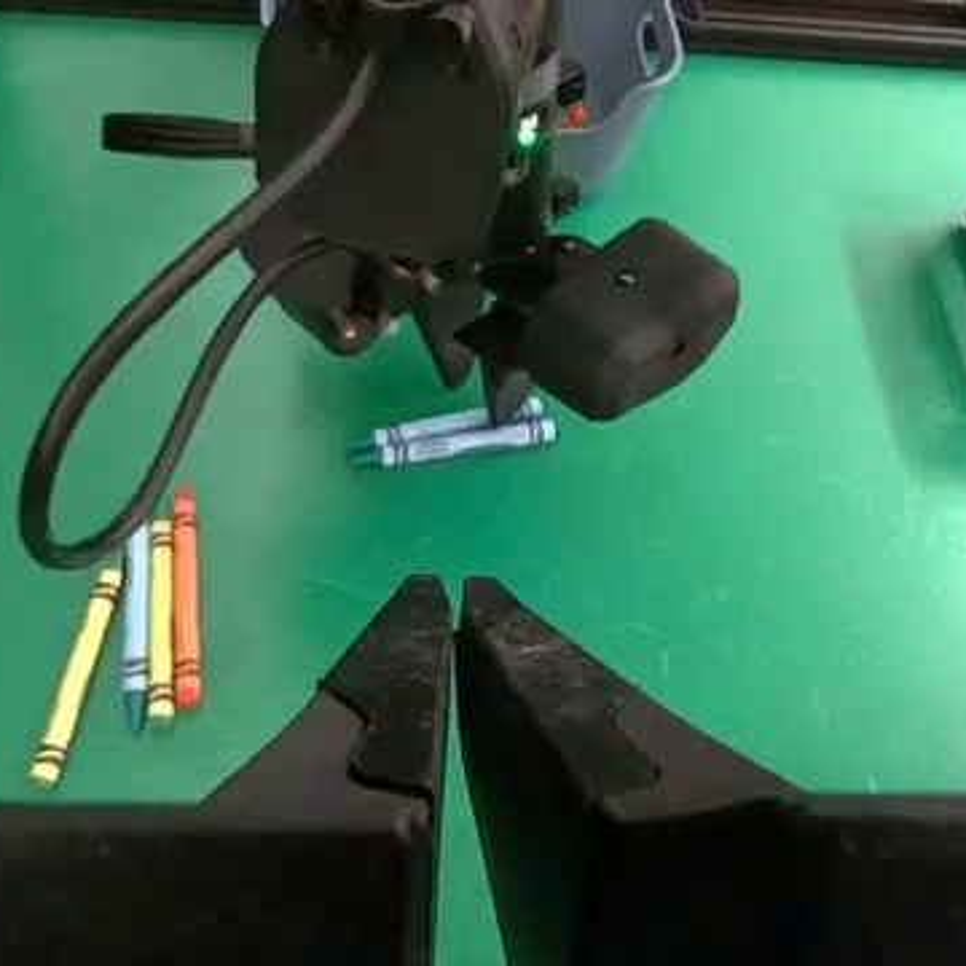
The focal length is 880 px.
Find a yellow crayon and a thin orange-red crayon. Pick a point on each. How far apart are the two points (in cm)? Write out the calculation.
Yellow crayon: at (87, 648), depth ≈ 30.7 cm
Thin orange-red crayon: at (189, 653), depth ≈ 30.9 cm
Gap across the image ≈ 3.6 cm
Depth gap = 30.9 − 30.7 = 0.2 cm
Distance = √(gap across the image² + depth gap²) = √(3.6² + 0.2²) = 3.6 cm
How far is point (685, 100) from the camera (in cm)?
53.7
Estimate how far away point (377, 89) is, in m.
0.18
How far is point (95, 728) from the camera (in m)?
0.30
